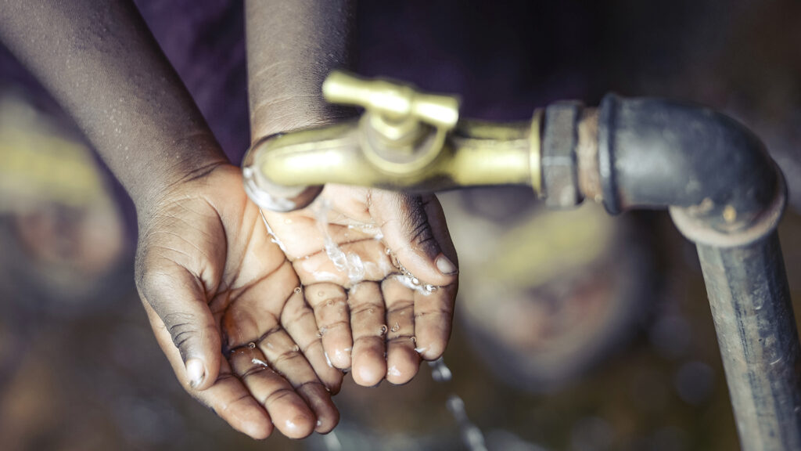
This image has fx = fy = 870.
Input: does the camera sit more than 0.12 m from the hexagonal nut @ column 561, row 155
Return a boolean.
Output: true
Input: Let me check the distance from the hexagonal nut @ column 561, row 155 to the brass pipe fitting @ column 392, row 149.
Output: ~0.047 m
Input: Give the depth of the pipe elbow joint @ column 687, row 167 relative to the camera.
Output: ~0.232 m
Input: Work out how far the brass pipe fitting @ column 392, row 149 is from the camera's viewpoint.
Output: ~0.249 m
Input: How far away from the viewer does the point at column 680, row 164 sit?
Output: ~0.232 m
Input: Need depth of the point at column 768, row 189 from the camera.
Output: ~0.240 m
